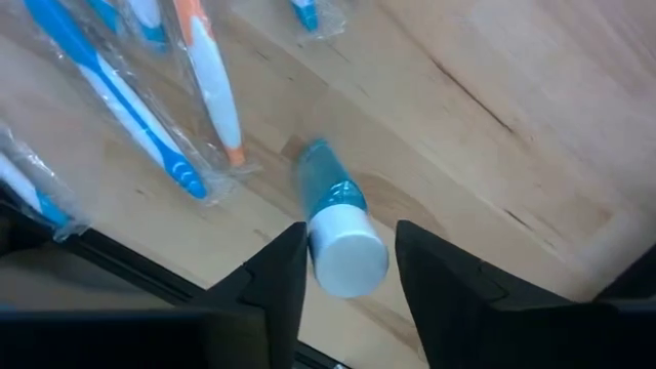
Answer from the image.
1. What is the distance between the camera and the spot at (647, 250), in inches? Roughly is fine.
Estimated at 8 in.
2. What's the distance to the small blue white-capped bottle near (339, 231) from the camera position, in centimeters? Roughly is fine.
Close to 10 cm.
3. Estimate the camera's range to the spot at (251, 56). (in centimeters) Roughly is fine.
I'd estimate 16 cm.
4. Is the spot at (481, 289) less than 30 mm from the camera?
No.
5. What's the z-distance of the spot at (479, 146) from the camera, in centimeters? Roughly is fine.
19 cm from the camera.
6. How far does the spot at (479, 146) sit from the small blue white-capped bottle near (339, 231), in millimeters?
That's roughly 126 mm.
